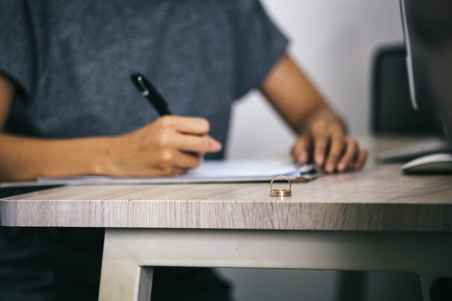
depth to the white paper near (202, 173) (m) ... 0.554
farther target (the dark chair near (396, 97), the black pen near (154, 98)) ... dark chair
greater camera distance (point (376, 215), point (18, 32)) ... point (18, 32)
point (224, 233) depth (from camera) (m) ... 0.396
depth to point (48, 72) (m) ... 0.734
